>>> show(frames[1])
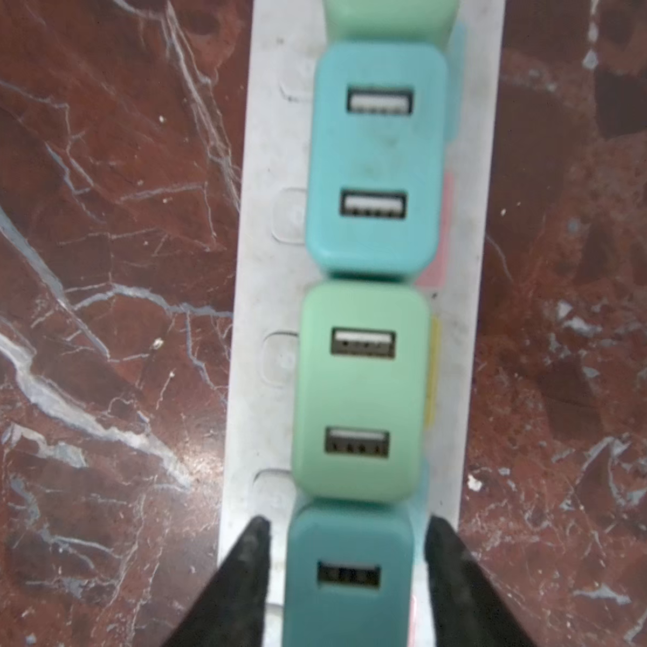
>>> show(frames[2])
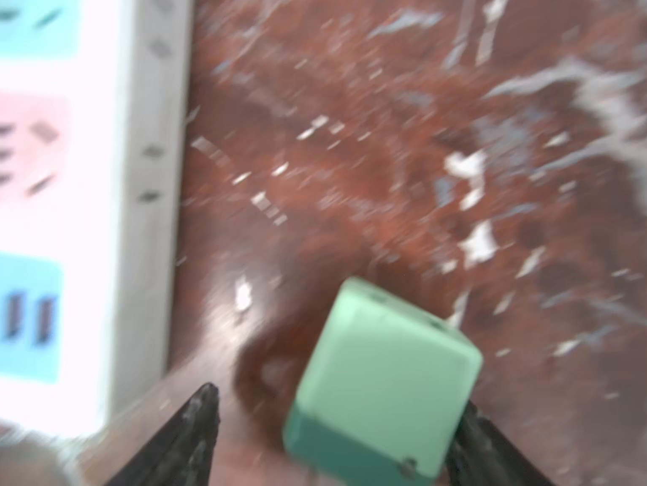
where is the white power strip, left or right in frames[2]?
left
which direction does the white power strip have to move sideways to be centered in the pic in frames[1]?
left
